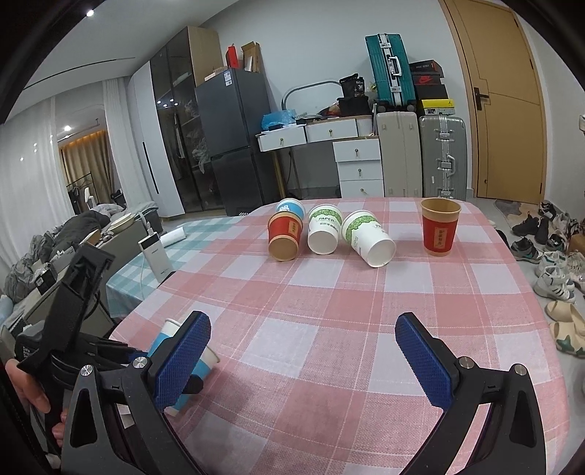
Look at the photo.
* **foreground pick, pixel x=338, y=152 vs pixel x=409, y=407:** pixel x=409, y=407
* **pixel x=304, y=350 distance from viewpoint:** 25 cm
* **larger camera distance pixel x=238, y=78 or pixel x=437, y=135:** pixel x=238, y=78
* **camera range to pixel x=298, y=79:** 177 cm
